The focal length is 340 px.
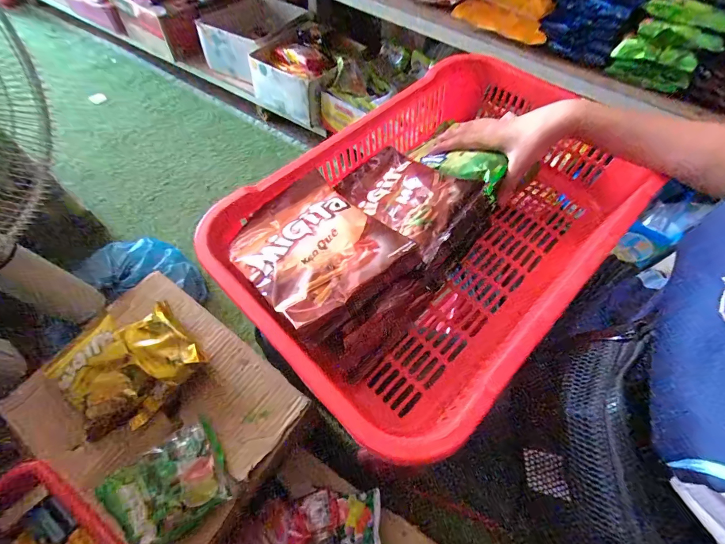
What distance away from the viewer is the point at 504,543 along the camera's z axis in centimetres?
58.2

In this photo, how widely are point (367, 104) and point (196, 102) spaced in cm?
69.5

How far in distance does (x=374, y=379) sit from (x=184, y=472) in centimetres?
35.0

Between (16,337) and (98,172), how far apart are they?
2.155ft

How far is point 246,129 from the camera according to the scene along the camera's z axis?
4.183 feet

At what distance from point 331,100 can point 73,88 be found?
93.1cm

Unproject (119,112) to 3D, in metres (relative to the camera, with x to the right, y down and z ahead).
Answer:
(-0.869, -0.570, 1.206)

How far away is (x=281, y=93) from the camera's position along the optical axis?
106.4 centimetres

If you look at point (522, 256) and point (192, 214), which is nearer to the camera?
point (522, 256)

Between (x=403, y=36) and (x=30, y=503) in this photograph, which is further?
(x=403, y=36)

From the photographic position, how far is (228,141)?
4.064ft

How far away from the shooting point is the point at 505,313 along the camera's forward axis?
0.377 metres

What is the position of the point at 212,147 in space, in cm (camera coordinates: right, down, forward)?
(-53.9, -45.0, 121.5)

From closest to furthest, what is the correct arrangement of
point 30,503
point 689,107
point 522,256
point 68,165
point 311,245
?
point 311,245 → point 522,256 → point 30,503 → point 689,107 → point 68,165

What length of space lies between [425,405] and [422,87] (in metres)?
0.391

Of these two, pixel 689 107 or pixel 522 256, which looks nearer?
pixel 522 256

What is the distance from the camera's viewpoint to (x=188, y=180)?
1.118 meters

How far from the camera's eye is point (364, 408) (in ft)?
1.077

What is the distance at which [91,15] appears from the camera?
117.3 cm

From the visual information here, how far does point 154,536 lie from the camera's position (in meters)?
0.439

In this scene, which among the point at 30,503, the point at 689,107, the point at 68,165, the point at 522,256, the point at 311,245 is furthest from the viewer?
the point at 68,165

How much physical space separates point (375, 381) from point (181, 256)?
79.4 cm

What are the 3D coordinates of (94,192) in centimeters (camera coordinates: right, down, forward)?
(-80.8, -24.1, 101.8)
